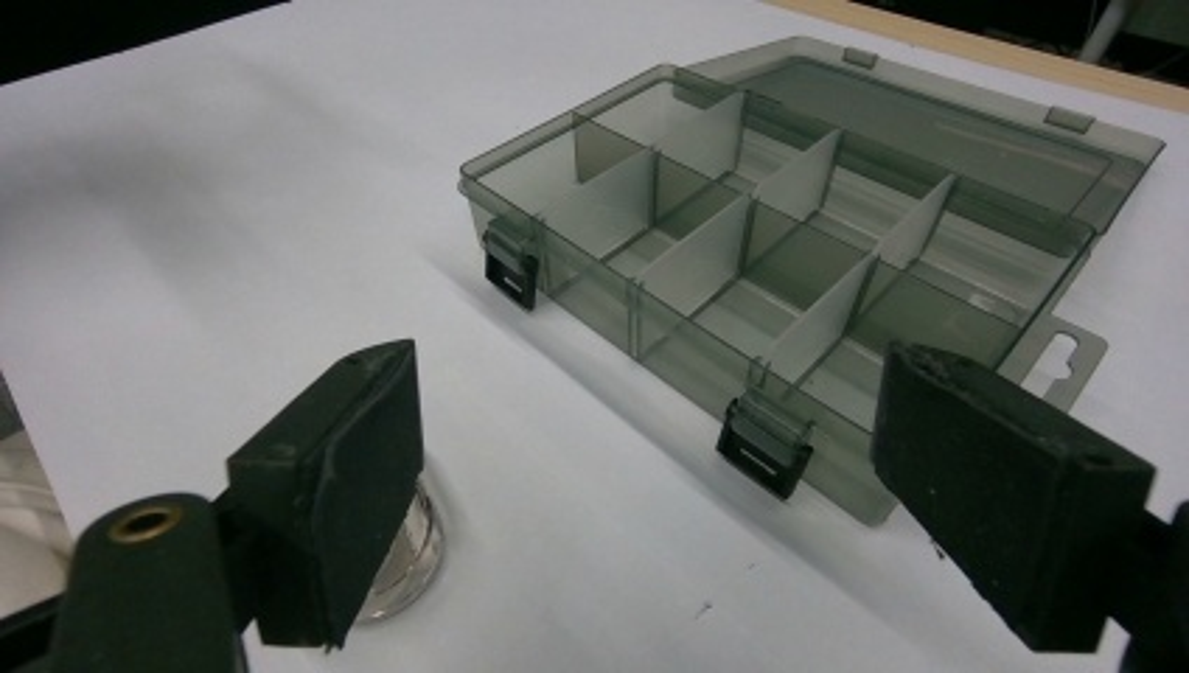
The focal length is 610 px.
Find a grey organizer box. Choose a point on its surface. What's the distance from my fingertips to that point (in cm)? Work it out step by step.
Where the fingertips would meet: at (641, 371), depth ≈ 11.2 cm
Grey organizer box: at (797, 250), depth ≈ 22.5 cm
Ahead = object depth − fingertip depth = 22.5 − 11.2 = 11.3 cm
Right of the fingertips ≈ 6.7 cm
Down from the fingertips ≈ -3.8 cm
Distance = √(ahead² + right² + down²) = √(11.3² + 6.7² + (-3.8)²) = 13.7 cm
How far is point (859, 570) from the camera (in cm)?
17.4
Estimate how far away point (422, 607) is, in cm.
17.1
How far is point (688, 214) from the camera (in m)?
0.257
